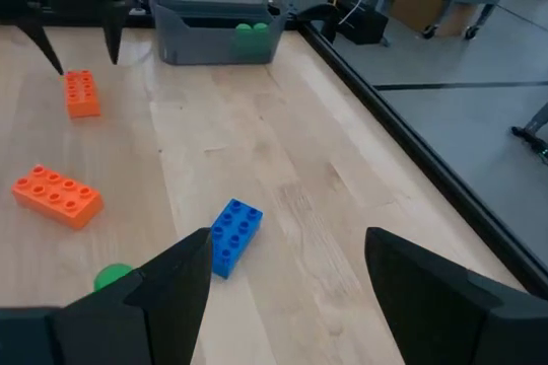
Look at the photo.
Check: the blue block at (235,227) lies to the left of the end effector? True or false? Answer: True.
How much further along its pointing direction must the tool tip go to reach the level of the orange block at (46,191)? Measure in centimetres. Answer: 15.0 cm.
How far does the camera sit from the blue block at (235,227)? Measure in centimetres. Answer: 27.2 cm.
Do I correct left or right to get aligned with the orange block at (46,191)? Answer: Left.
